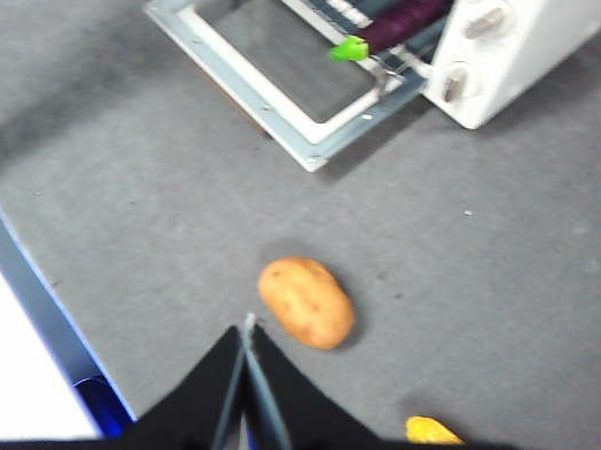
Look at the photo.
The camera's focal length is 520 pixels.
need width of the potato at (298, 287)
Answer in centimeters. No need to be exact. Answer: 6cm.
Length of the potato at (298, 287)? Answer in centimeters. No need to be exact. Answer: 9cm.
